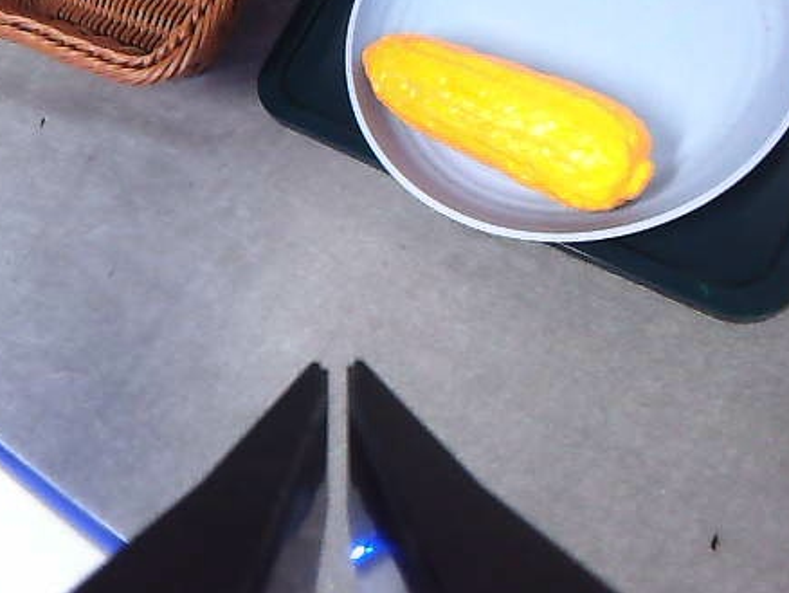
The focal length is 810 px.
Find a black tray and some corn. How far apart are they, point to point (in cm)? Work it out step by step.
Black tray: pixel (737, 260), depth ~ 32.3 cm
Corn: pixel (548, 130), depth ~ 32.0 cm
Offset in the image plane ~ 9.1 cm
Depth offset = 32.3 - 32.0 = 0.3 cm
Straight-line distance = sqrt(offset in the image plane**2 + depth offset**2) = sqrt(9.1**2 + 0.3**2) = 9.1 cm
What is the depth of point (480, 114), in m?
0.335
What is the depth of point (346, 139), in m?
0.397
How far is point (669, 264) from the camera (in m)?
0.331
